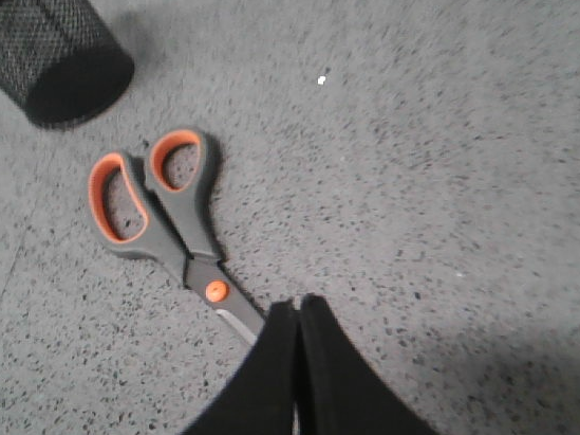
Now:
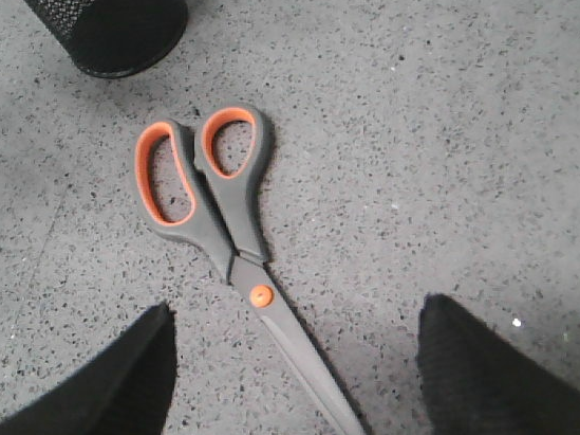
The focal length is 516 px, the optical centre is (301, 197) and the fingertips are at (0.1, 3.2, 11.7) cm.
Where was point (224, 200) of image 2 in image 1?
[175, 212]
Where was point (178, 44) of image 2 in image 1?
[125, 91]
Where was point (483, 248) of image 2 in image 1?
[419, 214]
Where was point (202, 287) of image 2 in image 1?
[161, 296]
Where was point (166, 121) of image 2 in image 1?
[116, 152]
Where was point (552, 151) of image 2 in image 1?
[469, 123]
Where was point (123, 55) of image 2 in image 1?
[74, 105]
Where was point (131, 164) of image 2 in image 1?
[86, 197]
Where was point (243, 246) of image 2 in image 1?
[196, 249]
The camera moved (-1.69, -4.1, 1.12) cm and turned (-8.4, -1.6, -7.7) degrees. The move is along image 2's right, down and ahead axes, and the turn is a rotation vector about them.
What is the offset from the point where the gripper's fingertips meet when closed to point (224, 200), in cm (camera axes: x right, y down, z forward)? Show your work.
In image 1: (175, 212)
Lens distortion: small
Without the rotation = (175, 212) rotated by (8.4, 1.6, 7.7) degrees = (193, 120)
Shift in y = 120 - 200 = -80 px
Pixels from centre = 120 - 197 = -77 px
Depth = (focal length · move down - pixels from centre · move ahead) / shift = (516 · (-4.1) - (-77) · 1.12) / (-80) = (-2115.6 - (-86.24)) / (-80) = -2029.36 / (-80) = 25.4 cm
Right of the camera = (x - centre x) · depth / focal length = (224 - 301) · 25.4 / 516 = -3.8 cm
Down from the camera = (y - centre y) · depth / focal length = (200 - 197) · 25.4 / 516 = 0.1 cm
From the fingertips = (right, down, depth) - fingertips = (-3.8, 0.1, 25.4) - (0.1, 3.2, 11.7) = (-3.9, -3.1, 13.7) cm
Between the fingers? no
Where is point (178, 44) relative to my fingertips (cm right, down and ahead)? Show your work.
In image 1: (125, 91)
Lens distortion: small
Without the rotation = (125, 91) rotated by (8.4, 1.6, 7.7) degrees = (155, -12)
Shift in y = -12 - 44 = -56 px
Pixels from centre = -12 - 197 = -209 px
Depth = (focal length · move down - pixels from centre · move ahead) / shift = (516 · (-4.1) - (-209) · 1.12) / (-56) = (-2115.6 - (-234.08)) / (-56) = -1881.52 / (-56) = 33.6 cm
Right of the camera = (x - centre x) · depth / focal length = (178 - 301) · 33.6 / 516 = -8.0 cm
Down from the camera = (y - centre y) · depth / focal length = (44 - 197) · 33.6 / 516 = -10.0 cm
From the fingertips = (right, down, depth) - fingertips = (-8.0, -10.0, 33.6) - (0.1, 3.2, 11.7) = (-8.1, -13.2, 21.9) cm
Between the fingers? no
